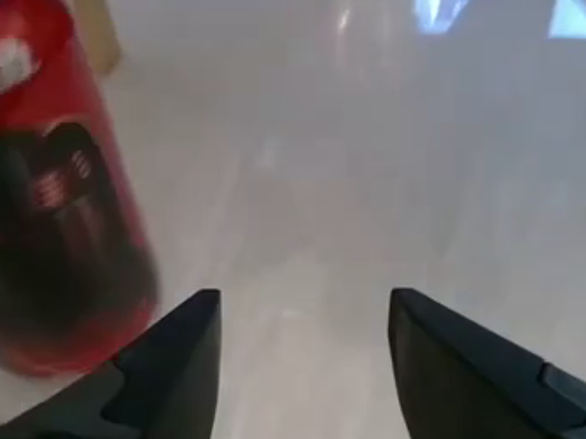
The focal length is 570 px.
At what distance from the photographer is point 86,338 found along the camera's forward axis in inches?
6.51

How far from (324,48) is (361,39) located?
2.2cm

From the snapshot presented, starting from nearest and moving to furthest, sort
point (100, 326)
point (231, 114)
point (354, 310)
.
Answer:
1. point (100, 326)
2. point (354, 310)
3. point (231, 114)

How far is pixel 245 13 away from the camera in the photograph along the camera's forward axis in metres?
0.350

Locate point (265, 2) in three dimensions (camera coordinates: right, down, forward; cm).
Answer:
(-1.9, -13.8, 35.9)

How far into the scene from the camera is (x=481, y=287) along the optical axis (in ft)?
0.662

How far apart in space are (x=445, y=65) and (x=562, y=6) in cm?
9.3

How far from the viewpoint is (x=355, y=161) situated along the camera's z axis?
0.250m

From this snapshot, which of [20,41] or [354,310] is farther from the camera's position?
[354,310]

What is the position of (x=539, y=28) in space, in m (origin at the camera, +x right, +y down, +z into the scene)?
(0.132, -0.103, 0.319)

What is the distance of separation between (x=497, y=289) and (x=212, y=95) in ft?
0.550

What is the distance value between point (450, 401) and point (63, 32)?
0.107m

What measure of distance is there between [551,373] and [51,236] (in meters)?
0.112

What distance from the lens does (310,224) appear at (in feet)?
0.737

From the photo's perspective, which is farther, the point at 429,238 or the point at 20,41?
the point at 429,238

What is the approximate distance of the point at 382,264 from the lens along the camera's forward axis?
0.210 m

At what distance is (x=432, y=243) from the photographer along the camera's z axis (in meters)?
0.216

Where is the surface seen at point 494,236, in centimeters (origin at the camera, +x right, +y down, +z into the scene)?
(7.3, 0.7, 21.7)

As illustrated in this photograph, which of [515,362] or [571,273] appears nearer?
[515,362]

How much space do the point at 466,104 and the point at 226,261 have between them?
0.142 m

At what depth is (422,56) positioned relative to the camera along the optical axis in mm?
305

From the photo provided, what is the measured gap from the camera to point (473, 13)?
0.335 m

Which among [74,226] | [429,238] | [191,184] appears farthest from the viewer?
[191,184]
